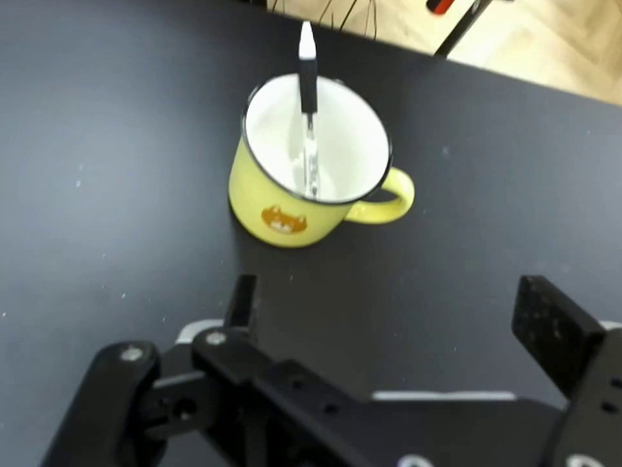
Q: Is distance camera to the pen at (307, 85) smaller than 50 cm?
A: Yes.
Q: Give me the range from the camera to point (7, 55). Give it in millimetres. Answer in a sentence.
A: Along the camera's viewing axis, point (7, 55) is 335 mm out.
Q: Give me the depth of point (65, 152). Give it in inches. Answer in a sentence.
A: Along the camera's viewing axis, point (65, 152) is 12.6 in out.
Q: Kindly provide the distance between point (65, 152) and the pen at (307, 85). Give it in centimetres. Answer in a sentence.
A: The actual distance between point (65, 152) and the pen at (307, 85) is close to 17.3 cm.
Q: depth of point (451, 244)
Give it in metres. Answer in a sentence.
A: From the lens, point (451, 244) is about 0.394 m away.
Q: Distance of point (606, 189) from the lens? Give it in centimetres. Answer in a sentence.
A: Point (606, 189) lies at roughly 48.6 cm from the camera.
